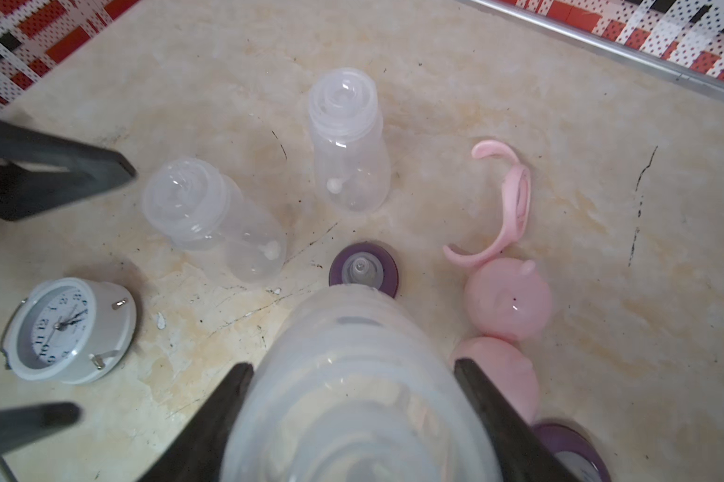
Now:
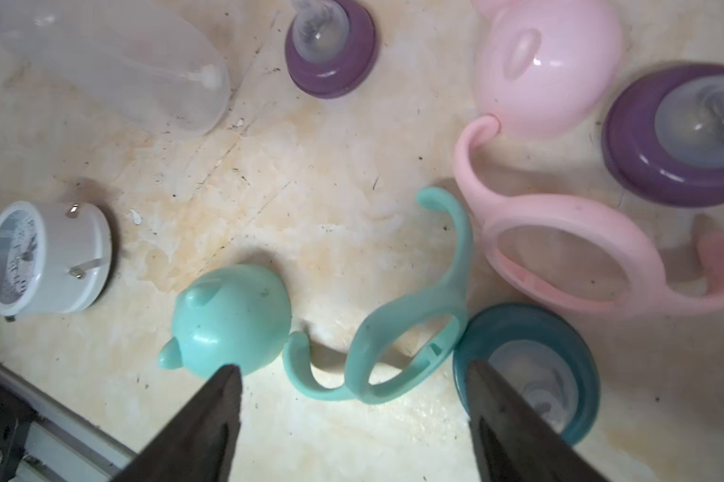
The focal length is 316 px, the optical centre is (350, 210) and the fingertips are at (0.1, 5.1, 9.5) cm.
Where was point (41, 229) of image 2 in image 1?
[92, 316]
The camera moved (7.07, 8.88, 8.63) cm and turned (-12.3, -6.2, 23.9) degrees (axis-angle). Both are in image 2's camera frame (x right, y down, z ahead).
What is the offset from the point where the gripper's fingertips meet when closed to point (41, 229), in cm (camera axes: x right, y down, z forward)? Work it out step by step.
Match in image 1: (92, 316)
Lens distortion: small
Without the rotation = (92, 316) rotated by (12.3, 6.2, -23.9) degrees = (201, 316)
Parallax in x = 201 - 41 = 160 px
Pixels from centre = 201 - 350 = -149 px
Depth = (focal length * move right - pixels from centre * move ahead) / parallax = (316 * 7.07 - (-149) * 8.63) / 160 = (2234.12 - (-1285.87)) / 160 = 3519.99 / 160 = 22.0 cm
Right of the camera = (x - centre x) * depth / focal length = (41 - 350) * 22.0 / 316 = -21.5 cm
Down from the camera = (y - centre y) * depth / focal length = (229 - 210) * 22.0 / 316 = 1.3 cm
Offset = (right, down, depth) - fingertips = (-21.5, 1.3, 22.0) - (0.1, 5.1, 9.5) = (-21.6, -3.8, 12.5) cm
Would closing now pinch that exact spot? no
